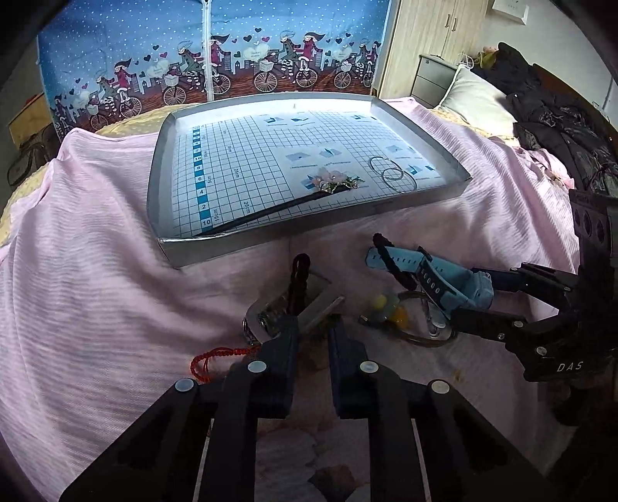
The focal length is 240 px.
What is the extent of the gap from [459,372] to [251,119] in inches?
14.63

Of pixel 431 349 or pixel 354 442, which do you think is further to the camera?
pixel 431 349

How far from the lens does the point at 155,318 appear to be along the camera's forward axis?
127 mm

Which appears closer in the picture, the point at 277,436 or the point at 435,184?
the point at 277,436

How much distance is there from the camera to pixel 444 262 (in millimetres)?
179

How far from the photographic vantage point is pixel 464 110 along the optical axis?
590mm

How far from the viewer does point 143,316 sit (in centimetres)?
12.5

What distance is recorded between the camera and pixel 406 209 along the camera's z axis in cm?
22.4

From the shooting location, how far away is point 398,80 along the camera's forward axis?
92.8 centimetres

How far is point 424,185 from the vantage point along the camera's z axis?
10.18 inches

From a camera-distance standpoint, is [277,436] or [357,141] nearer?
[277,436]

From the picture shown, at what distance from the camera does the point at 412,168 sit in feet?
0.901

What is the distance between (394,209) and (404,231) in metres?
0.024

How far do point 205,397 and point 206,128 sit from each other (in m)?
0.323

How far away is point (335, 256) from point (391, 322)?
0.068 metres

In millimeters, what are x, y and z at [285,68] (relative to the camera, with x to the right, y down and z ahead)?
(-98, -754, 704)

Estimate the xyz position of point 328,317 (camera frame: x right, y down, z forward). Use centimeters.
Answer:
(1.0, 3.1, 12.8)

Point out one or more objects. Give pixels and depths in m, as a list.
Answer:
- silver clip (322, 312): 0.125 m
